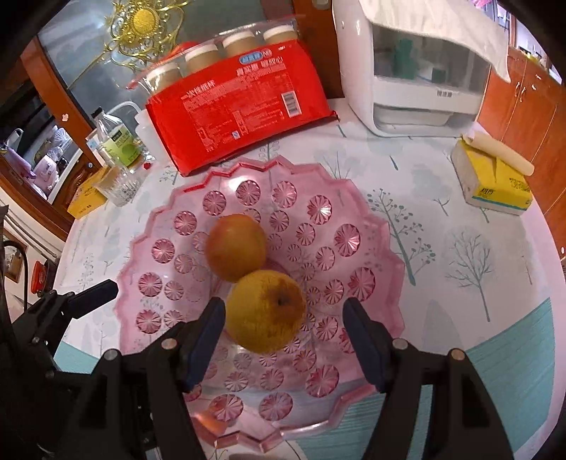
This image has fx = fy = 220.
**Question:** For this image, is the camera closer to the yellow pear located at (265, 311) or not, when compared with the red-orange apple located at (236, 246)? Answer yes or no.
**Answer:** yes

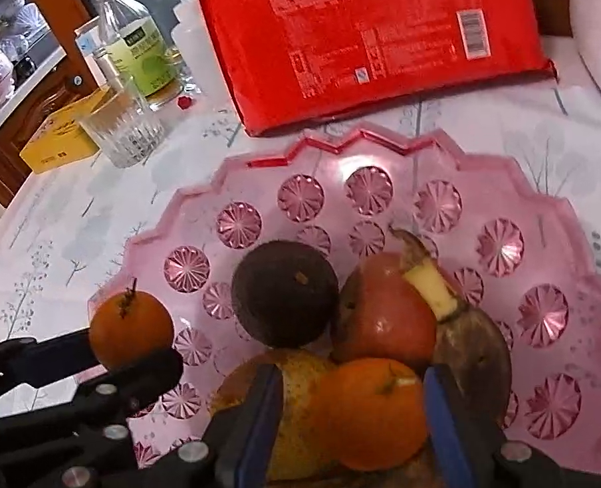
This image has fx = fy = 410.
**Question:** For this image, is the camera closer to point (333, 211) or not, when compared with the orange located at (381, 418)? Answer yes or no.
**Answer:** no

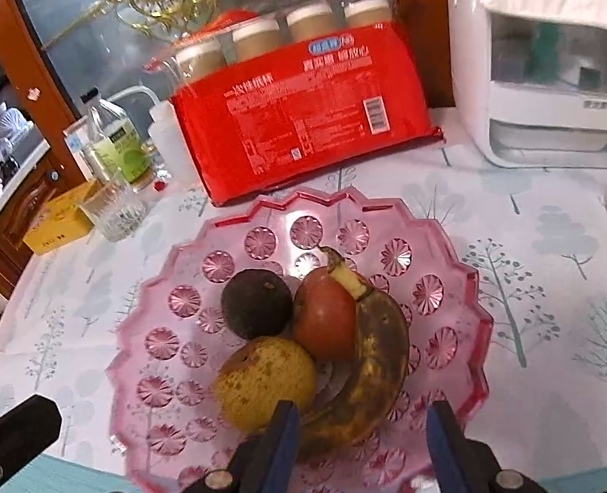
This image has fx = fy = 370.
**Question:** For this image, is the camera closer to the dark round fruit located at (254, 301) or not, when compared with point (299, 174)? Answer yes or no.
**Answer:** yes

